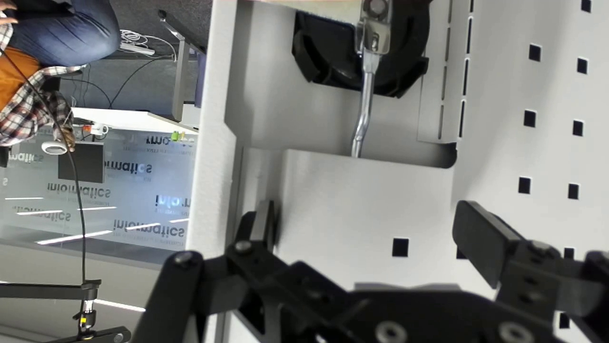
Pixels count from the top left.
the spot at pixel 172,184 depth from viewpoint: 3.1 m
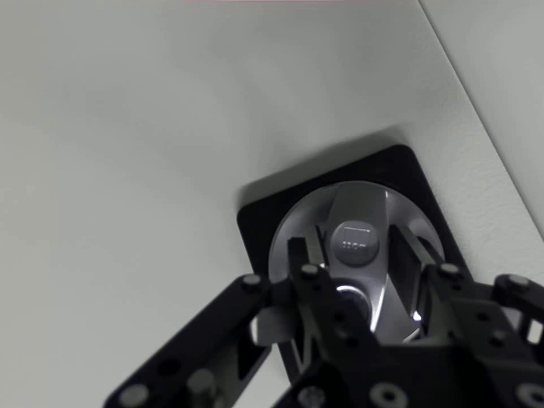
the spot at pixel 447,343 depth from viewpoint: 0.1 m
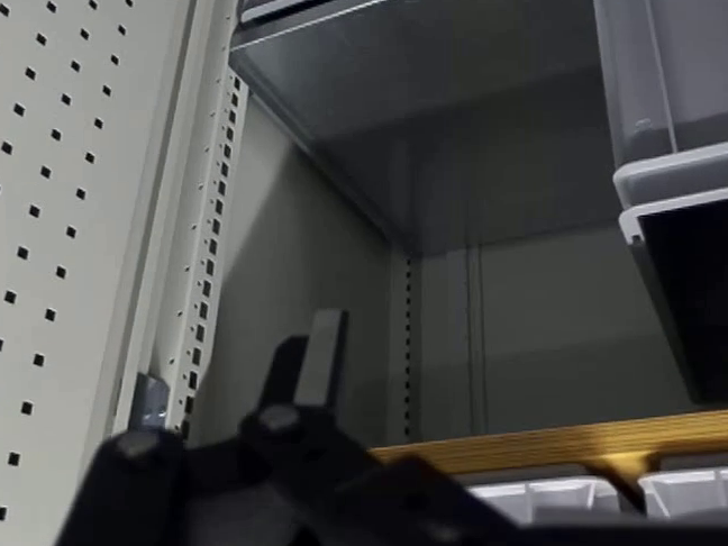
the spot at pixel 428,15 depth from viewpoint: 0.9 m
